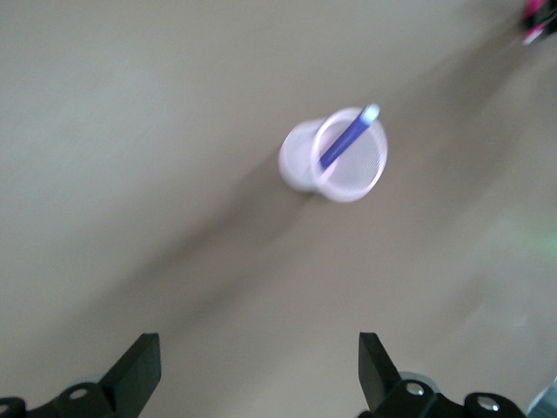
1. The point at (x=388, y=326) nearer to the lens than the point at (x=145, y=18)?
No.
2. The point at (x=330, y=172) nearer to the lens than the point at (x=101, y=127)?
No.
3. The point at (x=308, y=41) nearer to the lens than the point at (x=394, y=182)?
Yes.
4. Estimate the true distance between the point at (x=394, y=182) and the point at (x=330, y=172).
~14.2 cm.
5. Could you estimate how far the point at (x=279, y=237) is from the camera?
~44.6 cm.
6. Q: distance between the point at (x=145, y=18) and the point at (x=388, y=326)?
~53.7 cm.
